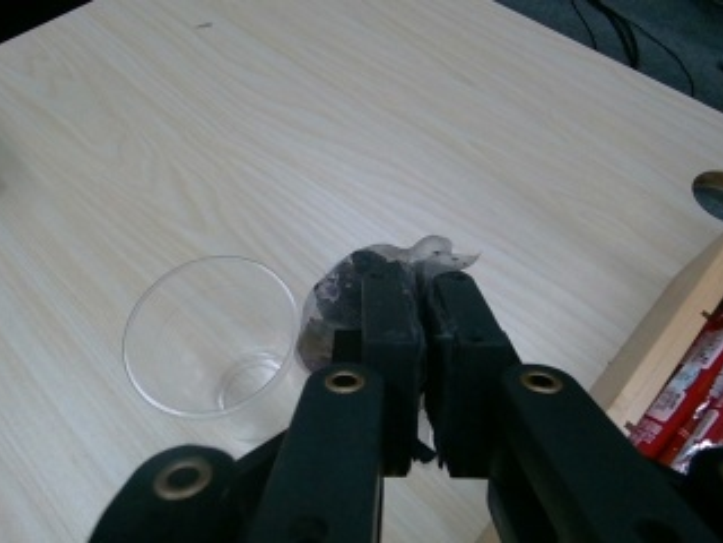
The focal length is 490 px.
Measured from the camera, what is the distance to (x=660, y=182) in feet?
1.167

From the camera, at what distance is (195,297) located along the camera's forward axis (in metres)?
0.229

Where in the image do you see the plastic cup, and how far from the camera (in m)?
(211,335), 0.255 m

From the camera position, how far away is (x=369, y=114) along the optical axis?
15.53 inches

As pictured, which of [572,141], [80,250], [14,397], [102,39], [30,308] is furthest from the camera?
[102,39]

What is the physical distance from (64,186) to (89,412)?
17.7cm

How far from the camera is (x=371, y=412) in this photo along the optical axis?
0.066 meters

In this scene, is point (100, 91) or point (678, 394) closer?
point (678, 394)

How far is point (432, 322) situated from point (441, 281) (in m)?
0.015

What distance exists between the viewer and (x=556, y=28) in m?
1.502

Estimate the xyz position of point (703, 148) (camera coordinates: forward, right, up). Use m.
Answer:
(0.373, 0.265, 0.095)

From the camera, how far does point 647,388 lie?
0.663 ft

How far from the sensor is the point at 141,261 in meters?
0.325

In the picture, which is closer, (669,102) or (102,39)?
(669,102)

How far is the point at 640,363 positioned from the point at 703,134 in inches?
10.63

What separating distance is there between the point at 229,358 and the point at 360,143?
0.625ft

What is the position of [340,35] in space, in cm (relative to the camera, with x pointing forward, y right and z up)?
(44.7, -1.9, 21.6)

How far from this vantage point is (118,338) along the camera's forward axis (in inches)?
11.72
